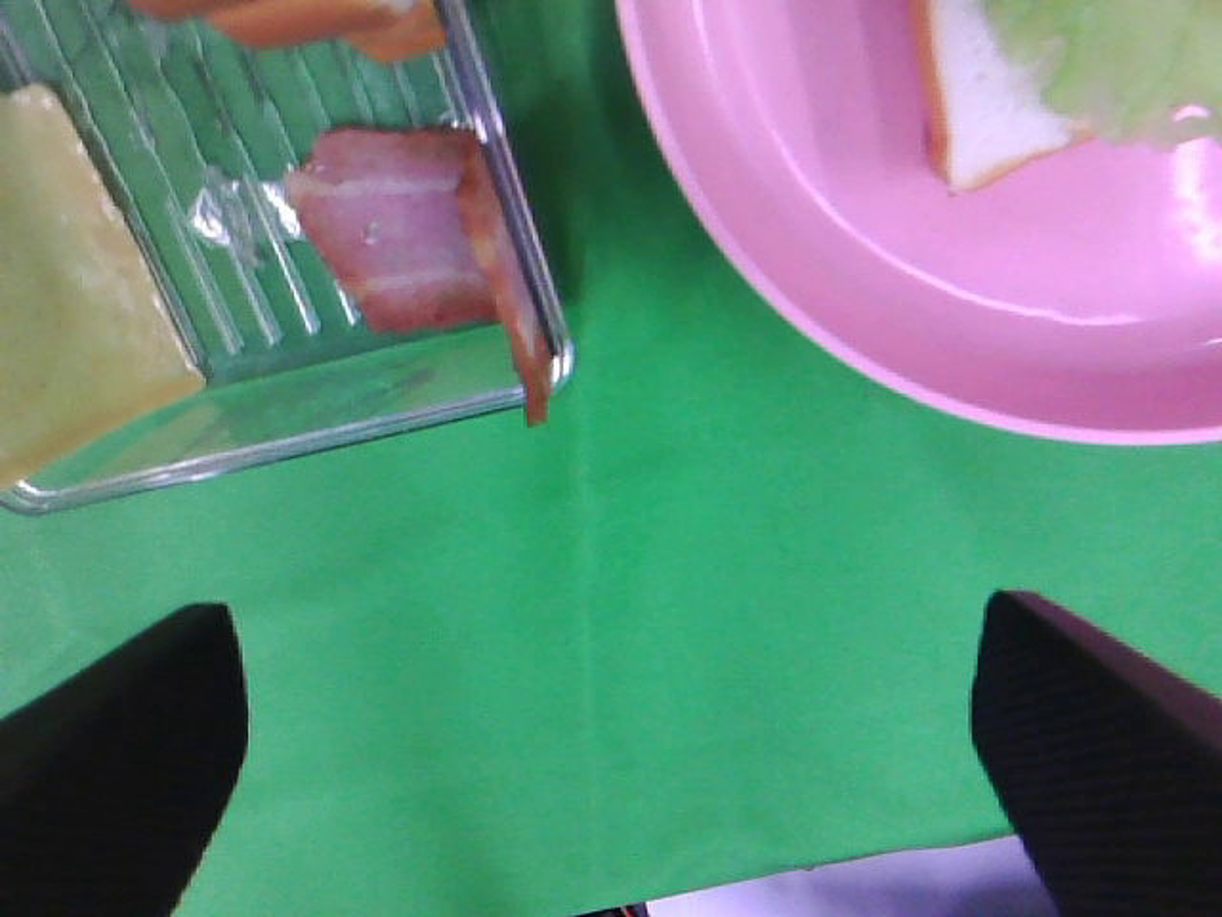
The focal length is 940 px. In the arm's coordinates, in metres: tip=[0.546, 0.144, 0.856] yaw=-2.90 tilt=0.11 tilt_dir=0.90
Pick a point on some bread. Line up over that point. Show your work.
Bread: pixel (990, 123)
Going straight down, the gripper lands at: (643, 336)
Error right in the image ≈ 0.066 m
Error up in the image ≈ 0.056 m
Image right, in the arm's axes = (cos(yaw), sin(yaw)) = (cos(-2.90), sin(-2.90)) = (-0.971, -0.239)
Image up, in the arm's axes = (-sin(yaw), cos(yaw)) = (0.239, -0.971)
Move = error right × image right + error up × image up = 0.066 × (-0.971, -0.239) + 0.056 × (0.239, -0.971) = (-0.051, -0.070) m
New position = tip + move = (0.546, 0.144) + (-0.051, -0.070) = (0.495, 0.074) m
Distance to move = √((-0.051)² + (-0.070)²) = 0.087 m
Already lined up (within 0.02 m)? 0.087 ≥ 0.02, so no
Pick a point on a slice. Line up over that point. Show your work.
Slice: pixel (96, 358)
Going straight down, the gripper lands at: (643, 336)
Error right in the image ≈ -0.130 m
Error up in the image ≈ -0.007 m
Image right, in the arm's axes = (cos(yaw), sin(yaw)) = (cos(-2.90), sin(-2.90)) = (-0.971, -0.239)
Image up, in the arm's axes = (-sin(yaw), cos(yaw)) = (0.239, -0.971)
Move = error right × image right + error up × image up = -0.130 × (-0.971, -0.239) + (-0.007) × (0.239, -0.971) = (0.125, 0.038) m
New position = tip + move = (0.546, 0.144) + (0.125, 0.038) = (0.671, 0.182) m
Distance to move = √(0.125² + 0.038²) = 0.131 m
Already lined up (within 0.02 m)? 0.131 ≥ 0.02, so no
